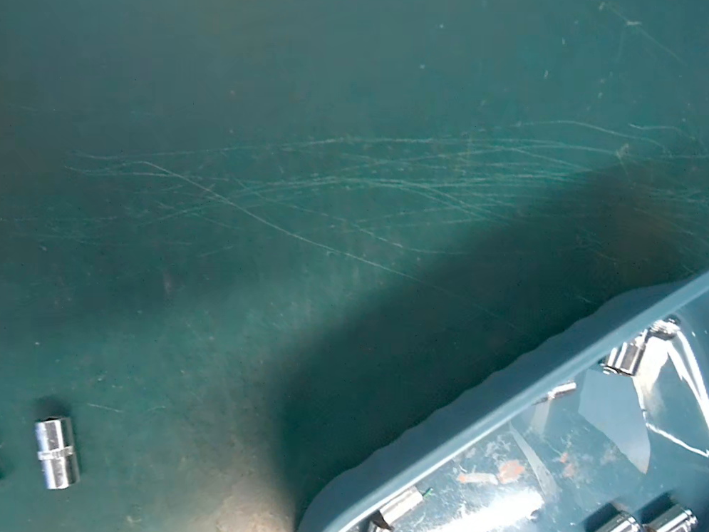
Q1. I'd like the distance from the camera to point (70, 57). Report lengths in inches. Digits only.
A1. 7.6

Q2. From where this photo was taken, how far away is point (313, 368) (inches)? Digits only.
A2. 8.0

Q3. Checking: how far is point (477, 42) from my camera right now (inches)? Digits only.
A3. 8.8

